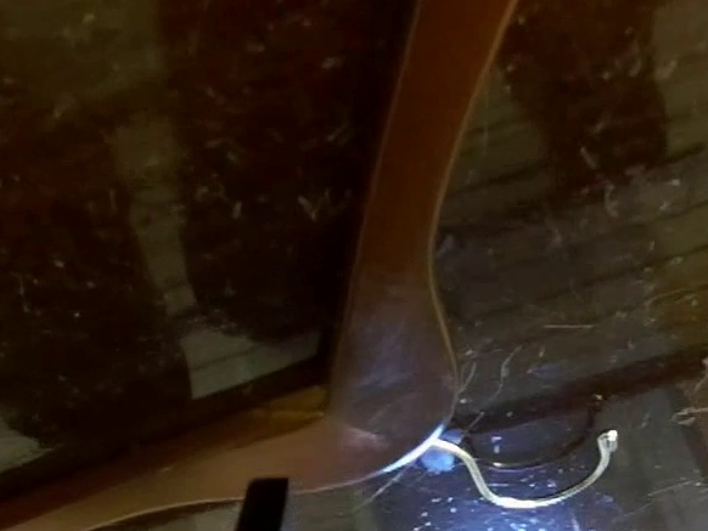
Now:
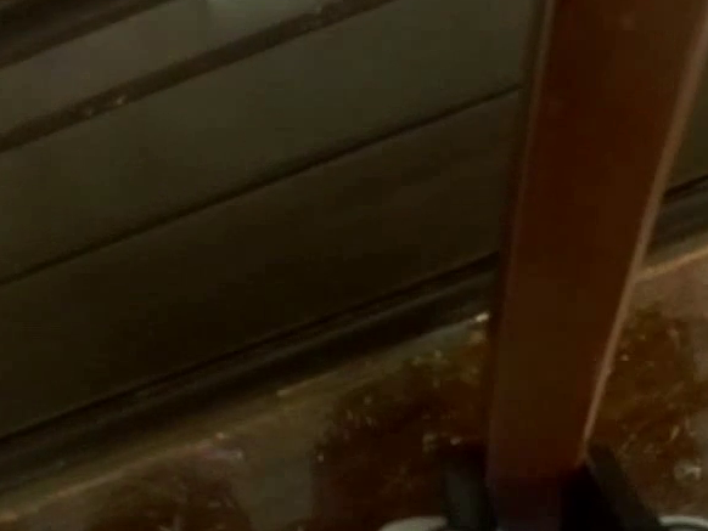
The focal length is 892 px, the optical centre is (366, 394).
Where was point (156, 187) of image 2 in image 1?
out of view
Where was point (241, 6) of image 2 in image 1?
out of view
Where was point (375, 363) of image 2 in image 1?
moved
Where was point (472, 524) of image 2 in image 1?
on the gripper
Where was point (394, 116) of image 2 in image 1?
out of view
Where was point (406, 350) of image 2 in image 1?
moved
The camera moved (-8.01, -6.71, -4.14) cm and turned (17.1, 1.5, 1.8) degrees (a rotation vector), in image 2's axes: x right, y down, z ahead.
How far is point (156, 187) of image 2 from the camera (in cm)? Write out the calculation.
Match in image 1: out of view, so can't triangulate
Depth by eye ≈ 33.7 cm
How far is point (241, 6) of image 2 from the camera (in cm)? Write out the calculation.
Match in image 1: out of view, so can't triangulate
Depth by eye ≈ 53.0 cm
